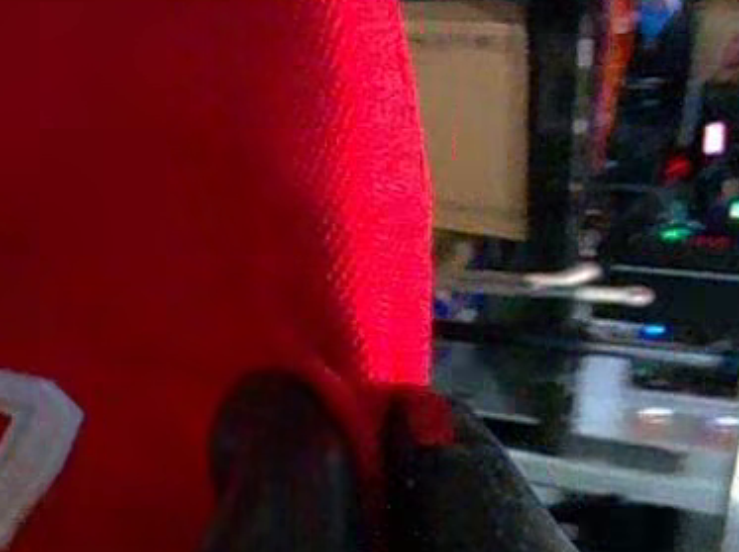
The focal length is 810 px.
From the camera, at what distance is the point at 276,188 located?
0.289 ft

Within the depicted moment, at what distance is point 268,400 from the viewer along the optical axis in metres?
0.077

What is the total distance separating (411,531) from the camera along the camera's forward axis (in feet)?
0.220

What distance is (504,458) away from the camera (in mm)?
74

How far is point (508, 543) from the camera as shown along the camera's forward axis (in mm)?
63

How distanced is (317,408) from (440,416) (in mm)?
12

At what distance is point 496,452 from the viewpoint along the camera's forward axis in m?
0.074

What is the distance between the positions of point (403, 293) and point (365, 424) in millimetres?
16

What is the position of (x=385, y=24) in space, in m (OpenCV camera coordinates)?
(0.001, -0.026, 0.087)

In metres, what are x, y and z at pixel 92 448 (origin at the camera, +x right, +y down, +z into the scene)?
(-0.038, 0.023, 0.104)

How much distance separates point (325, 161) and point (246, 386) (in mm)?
25

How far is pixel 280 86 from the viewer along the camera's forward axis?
0.087 metres

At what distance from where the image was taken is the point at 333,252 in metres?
0.085

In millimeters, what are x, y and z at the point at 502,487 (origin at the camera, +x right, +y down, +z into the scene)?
(11, 18, 69)

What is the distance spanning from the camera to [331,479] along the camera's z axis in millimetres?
68
